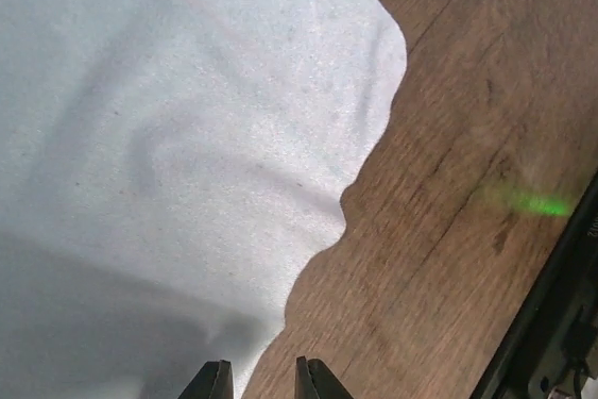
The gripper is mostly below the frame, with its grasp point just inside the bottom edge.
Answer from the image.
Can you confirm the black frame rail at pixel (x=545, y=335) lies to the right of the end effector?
yes
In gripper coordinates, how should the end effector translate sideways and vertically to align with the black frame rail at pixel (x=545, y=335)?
5.1 inches right; 2.0 inches down
